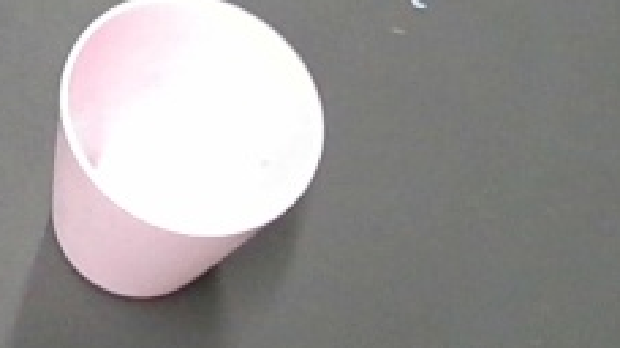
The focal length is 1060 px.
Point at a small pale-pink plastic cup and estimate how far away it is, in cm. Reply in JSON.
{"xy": [186, 142], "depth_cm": 35.3}
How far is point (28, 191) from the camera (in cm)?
35.5
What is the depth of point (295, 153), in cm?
30.8
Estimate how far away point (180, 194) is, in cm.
35.8
